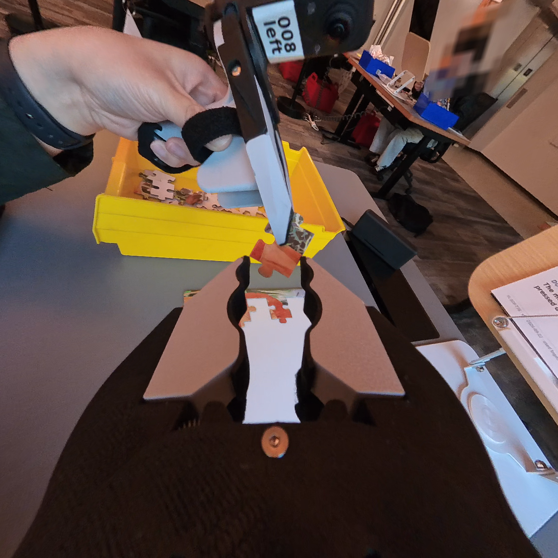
Operator: How far away does pixel (x=367, y=70) sit from the point where this was shot?
Robot: roughly 212 centimetres
Operator: Please report the distance between the lens and pixel (x=96, y=344).
Robot: roughly 23 centimetres
Operator: Compare the depth of pixel (x=94, y=158) and pixel (x=202, y=51); which is closer to the camera?
Robot: pixel (x=94, y=158)
Operator: Distance from camera to pixel (x=360, y=149): does it exceed 550 centimetres?
Robot: no
Operator: Give me the direct distance from pixel (x=97, y=281) to pixel (x=96, y=344).
Robot: roughly 8 centimetres
Operator: Work out how far pixel (x=97, y=281) is from the camera's viewpoint.
Robot: roughly 27 centimetres
